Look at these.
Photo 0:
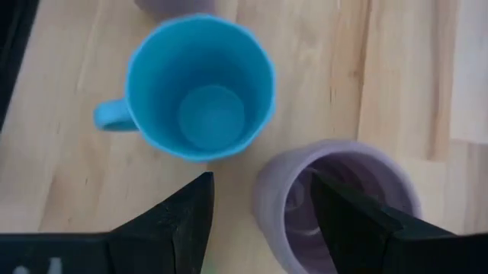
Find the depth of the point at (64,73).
23.8 centimeters
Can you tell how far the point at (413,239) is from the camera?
5.3 centimeters
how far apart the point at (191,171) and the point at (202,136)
3.5 centimeters
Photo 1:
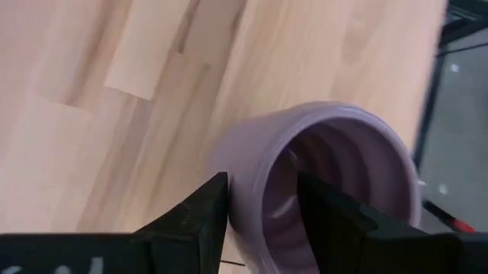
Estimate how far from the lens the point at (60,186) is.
20.5 centimeters
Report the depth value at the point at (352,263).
6.4 centimeters
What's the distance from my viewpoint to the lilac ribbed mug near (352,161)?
13.2 centimeters
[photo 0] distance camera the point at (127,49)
24.3 centimeters
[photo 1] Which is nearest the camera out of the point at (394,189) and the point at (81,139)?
The point at (394,189)
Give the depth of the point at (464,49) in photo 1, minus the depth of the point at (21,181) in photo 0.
119.9 centimeters
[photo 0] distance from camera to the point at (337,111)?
24.2 centimeters
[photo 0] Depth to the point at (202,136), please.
23.3 centimeters
